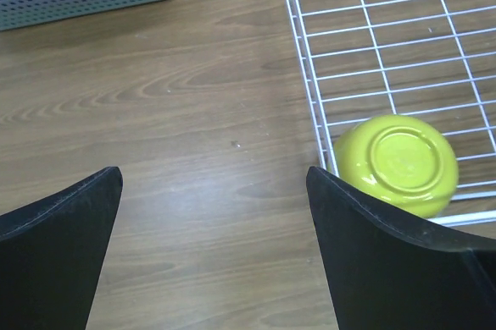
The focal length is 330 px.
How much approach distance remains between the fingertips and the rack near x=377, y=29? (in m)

0.284 metres

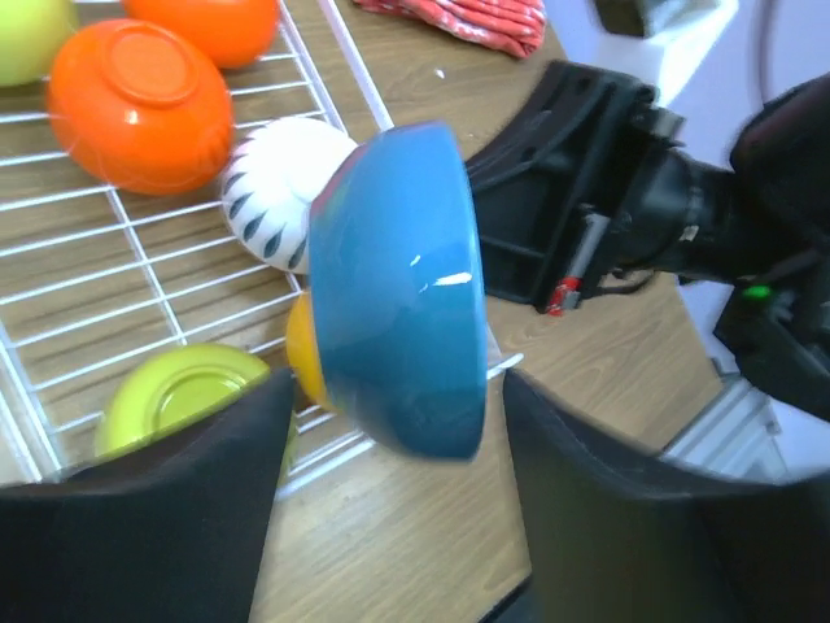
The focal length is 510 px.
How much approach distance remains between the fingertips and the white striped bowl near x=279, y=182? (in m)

0.189 metres

